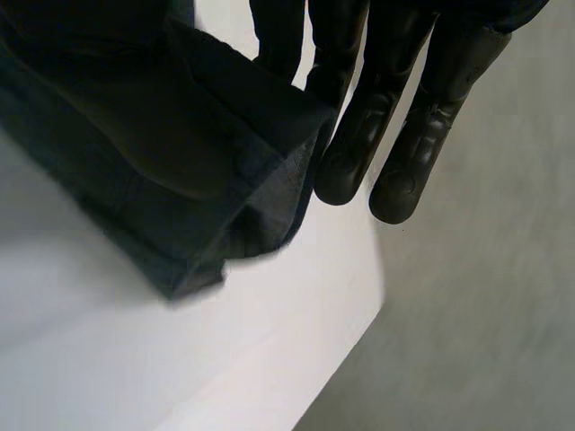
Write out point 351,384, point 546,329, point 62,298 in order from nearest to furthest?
point 62,298
point 546,329
point 351,384

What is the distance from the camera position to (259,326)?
0.412 meters

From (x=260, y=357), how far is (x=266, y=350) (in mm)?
12

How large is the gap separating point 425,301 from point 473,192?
0.752 feet

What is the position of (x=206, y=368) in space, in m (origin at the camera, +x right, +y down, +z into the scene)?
(-0.078, 0.157, 0.354)

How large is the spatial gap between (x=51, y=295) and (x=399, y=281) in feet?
2.023

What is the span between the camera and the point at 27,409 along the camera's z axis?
0.236 metres

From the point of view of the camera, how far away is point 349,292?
0.593m

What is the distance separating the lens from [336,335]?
550 mm

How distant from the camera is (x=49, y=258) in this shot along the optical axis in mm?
246

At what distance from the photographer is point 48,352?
24.5 cm

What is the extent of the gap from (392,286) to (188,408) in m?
0.496

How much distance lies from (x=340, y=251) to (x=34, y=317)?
17.43 inches

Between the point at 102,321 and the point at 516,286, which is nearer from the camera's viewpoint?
the point at 102,321

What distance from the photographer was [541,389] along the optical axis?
0.603 m

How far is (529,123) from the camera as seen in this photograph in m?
0.546

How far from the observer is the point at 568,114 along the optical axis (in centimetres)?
51.9

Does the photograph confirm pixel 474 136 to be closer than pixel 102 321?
No

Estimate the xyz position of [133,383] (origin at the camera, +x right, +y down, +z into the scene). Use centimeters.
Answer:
(-12.7, 14.4, 29.5)

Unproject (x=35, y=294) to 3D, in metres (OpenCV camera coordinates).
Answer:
(-0.170, 0.056, 0.239)

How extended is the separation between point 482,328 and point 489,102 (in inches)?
15.61

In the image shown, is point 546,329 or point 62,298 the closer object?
point 62,298

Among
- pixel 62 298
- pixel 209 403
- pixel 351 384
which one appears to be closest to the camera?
pixel 62 298
